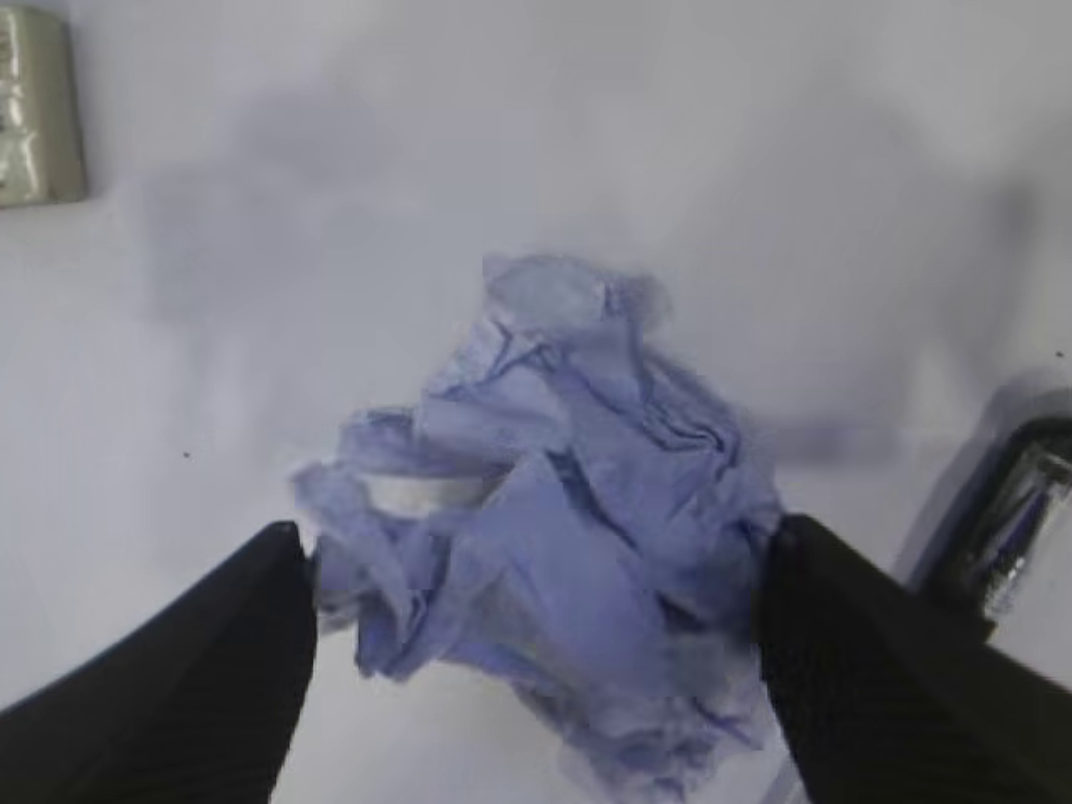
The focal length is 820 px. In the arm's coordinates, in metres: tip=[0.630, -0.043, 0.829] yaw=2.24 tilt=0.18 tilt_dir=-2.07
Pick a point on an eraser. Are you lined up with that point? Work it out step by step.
Eraser: at (34, 109)
Where the gripper would land: (531, 543)
Offset right in the picture ≈ -0.083 m
Offset up in the picture ≈ 0.062 m
Picture right, in the arm's axes = (cos(yaw), sin(yaw)) = (cos(2.24), sin(2.24)) = (-0.620, 0.784)
Picture up, in the arm's axes = (-sin(yaw), cos(yaw)) = (-0.784, -0.620)
Move = offset right × picture right + offset up × picture up = -0.083 × (-0.620, 0.784) + 0.062 × (-0.784, -0.620) = (0.003, -0.104) m
New position = tip + move = (0.630, -0.043) + (0.003, -0.104) = (0.633, -0.147) m
Distance to move = √(0.003² + (-0.104)²) = 0.104 m
Lined up (within 0.02 m)? 0.104 ≥ 0.02, so no
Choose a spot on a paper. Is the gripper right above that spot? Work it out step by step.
Paper: at (570, 505)
Where the gripper would land: (531, 543)
Offset right in the picture ≈ 0.005 m
Offset up in the picture ≈ 0.008 m
Picture right, in the arm's axes = (cos(yaw), sin(yaw)) = (cos(2.24), sin(2.24)) = (-0.620, 0.784)
Picture up, in the arm's axes = (-sin(yaw), cos(yaw)) = (-0.784, -0.620)
Move = offset right × picture right + offset up × picture up = 0.005 × (-0.620, 0.784) + 0.008 × (-0.784, -0.620) = (-0.009, -0.001) m
New position = tip + move = (0.630, -0.043) + (-0.009, -0.001) = (0.621, -0.044) m
Distance to move = √((-0.009)² + (-0.001)²) = 0.009 m
Lined up (within 0.02 m)? 0.009 < 0.02, so yes
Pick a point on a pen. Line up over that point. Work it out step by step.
Pen: at (1005, 521)
Where the gripper would land: (531, 543)
Offset right in the picture ≈ 0.080 m
Offset up in the picture ≈ -0.006 m (as if seen from straight overhead; perspective puts the point's pixel above the landing spot)
Picture right, in the arm's axes = (cos(yaw), sin(yaw)) = (cos(2.24), sin(2.24)) = (-0.620, 0.784)
Picture up, in the arm's axes = (-sin(yaw), cos(yaw)) = (-0.784, -0.620)
Move = offset right × picture right + offset up × picture up = 0.080 × (-0.620, 0.784) + (-0.006) × (-0.784, -0.620) = (-0.045, 0.066) m
New position = tip + move = (0.630, -0.043) + (-0.045, 0.066) = (0.585, 0.023) m
Distance to move = √((-0.045)² + 0.066²) = 0.080 m
Already lined up (within 0.02 m)? 0.080 ≥ 0.02, so no
